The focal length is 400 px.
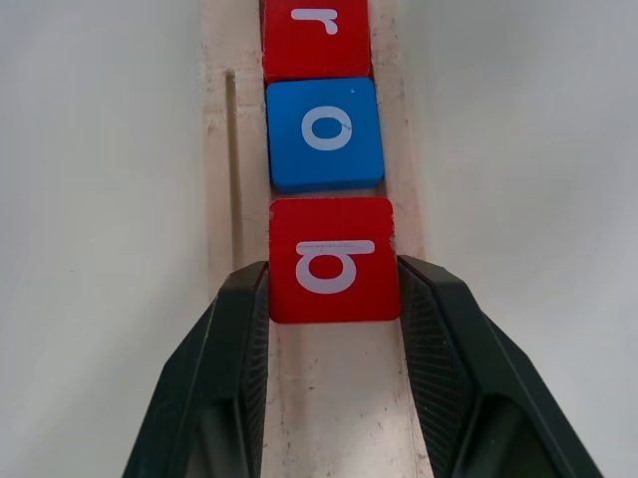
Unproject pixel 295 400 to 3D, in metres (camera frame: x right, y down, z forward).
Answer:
(-0.005, 0.043, 0.103)

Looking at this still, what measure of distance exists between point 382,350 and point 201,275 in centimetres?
5.7

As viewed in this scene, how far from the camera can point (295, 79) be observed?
11.2cm

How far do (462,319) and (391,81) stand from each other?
0.08 m

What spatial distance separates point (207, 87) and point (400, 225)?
0.07m

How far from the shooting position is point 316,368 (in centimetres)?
10.3

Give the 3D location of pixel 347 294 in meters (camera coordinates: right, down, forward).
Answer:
(0.008, 0.013, 0.093)

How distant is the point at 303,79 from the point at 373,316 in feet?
0.23

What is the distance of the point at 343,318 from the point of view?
9.3 centimetres

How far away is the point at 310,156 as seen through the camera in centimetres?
10.4

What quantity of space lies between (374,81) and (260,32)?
0.04m

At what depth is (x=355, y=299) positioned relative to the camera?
0.305 feet

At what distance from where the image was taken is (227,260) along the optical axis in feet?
0.35

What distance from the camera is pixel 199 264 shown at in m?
0.12

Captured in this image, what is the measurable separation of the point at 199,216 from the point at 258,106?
0.04 metres

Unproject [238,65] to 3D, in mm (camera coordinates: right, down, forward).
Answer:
(-23, -53, 119)

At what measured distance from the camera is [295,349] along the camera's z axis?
10.3 centimetres

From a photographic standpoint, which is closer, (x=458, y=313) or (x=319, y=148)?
(x=458, y=313)

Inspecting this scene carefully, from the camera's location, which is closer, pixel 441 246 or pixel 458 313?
pixel 458 313

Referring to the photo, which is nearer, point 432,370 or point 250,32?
point 432,370

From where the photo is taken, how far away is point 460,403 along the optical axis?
6.2 centimetres
